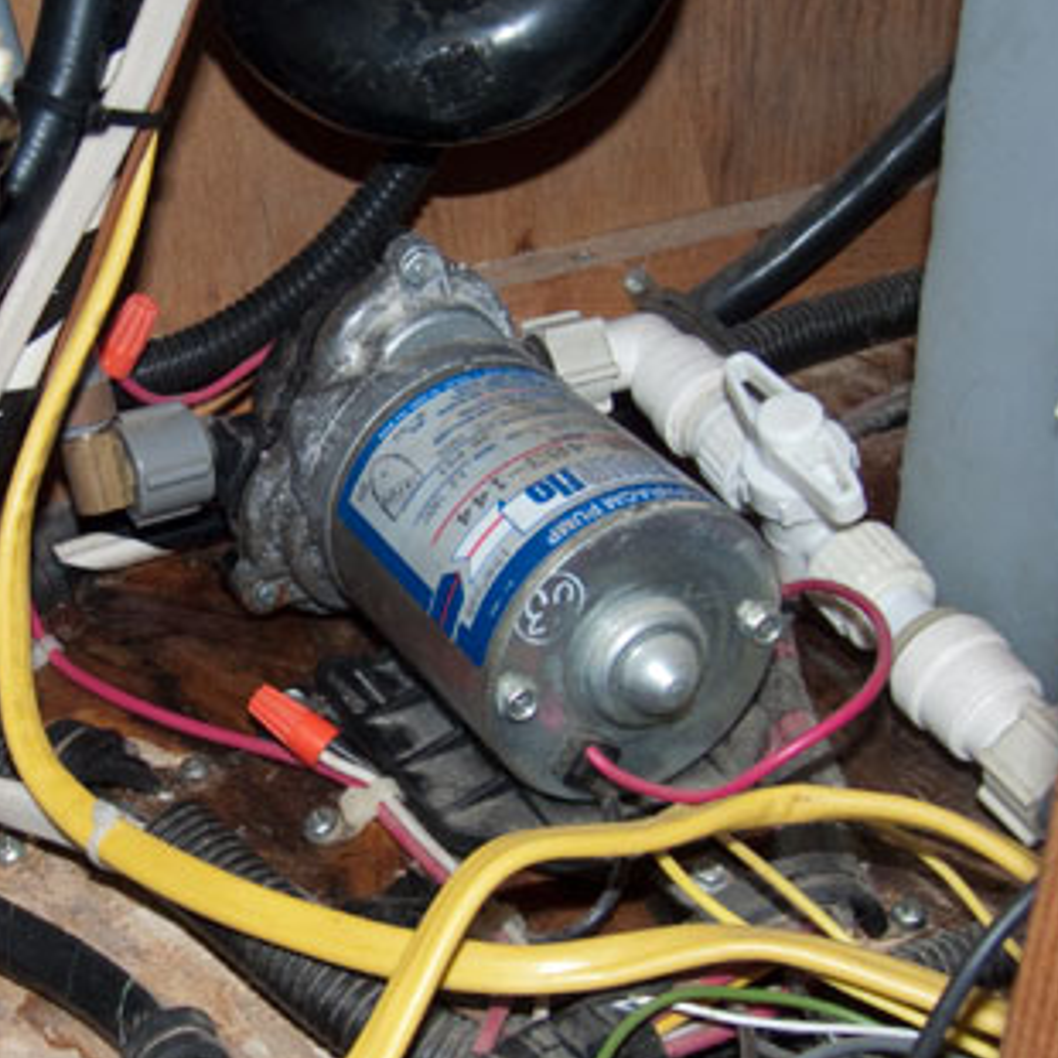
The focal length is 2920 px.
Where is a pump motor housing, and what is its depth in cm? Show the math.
Location: (503, 530)
Opposite edges: (291, 353), (728, 728)
Apparent size = √((728 − 291)² + (728 − 353)²) = 576 px
Actual size ≈ 14.7 cm
Distance from the camera = focal length × actual size / apparent size = 2920 × 14.7 / 576 = 74.5 cm
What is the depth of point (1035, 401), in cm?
74.8
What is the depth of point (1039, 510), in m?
0.757
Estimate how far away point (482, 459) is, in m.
0.748
